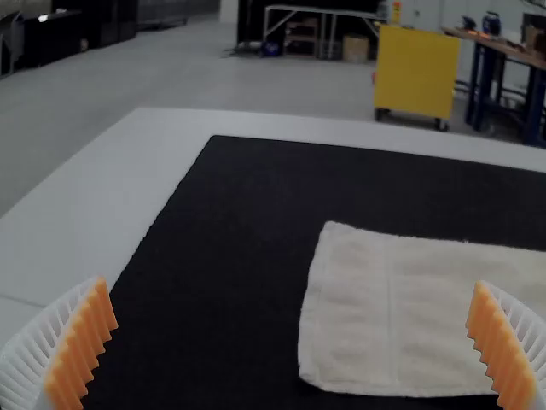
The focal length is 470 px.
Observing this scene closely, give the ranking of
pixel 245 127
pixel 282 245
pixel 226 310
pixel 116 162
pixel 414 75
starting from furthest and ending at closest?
pixel 414 75
pixel 245 127
pixel 116 162
pixel 282 245
pixel 226 310

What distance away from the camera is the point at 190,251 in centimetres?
51.4

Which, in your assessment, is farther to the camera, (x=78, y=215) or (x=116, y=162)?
(x=116, y=162)

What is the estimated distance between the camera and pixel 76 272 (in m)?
0.452

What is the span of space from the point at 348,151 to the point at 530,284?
455 mm

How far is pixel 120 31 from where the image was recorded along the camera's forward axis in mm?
5262

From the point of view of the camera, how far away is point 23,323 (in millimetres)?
366

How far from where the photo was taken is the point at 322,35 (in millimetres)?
5125

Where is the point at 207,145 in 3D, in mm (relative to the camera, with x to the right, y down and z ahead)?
(-155, -122, 830)

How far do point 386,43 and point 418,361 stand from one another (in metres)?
3.213

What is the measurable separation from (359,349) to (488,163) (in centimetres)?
62.8

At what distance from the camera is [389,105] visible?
341.2 cm

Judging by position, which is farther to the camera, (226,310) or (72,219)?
(72,219)

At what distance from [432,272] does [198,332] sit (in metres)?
0.265

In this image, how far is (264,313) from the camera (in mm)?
428

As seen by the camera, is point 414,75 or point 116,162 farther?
point 414,75

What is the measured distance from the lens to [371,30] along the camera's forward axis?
513.1cm

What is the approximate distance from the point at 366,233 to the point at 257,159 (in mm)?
283

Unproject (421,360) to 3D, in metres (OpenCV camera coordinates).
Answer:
(0.109, 0.127, 0.375)

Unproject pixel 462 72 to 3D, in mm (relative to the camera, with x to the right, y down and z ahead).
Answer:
(1808, -1515, 4560)

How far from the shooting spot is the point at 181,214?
23.22 inches

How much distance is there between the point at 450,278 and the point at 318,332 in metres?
0.177

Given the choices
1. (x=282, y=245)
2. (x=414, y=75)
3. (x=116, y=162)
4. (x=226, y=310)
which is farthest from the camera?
(x=414, y=75)
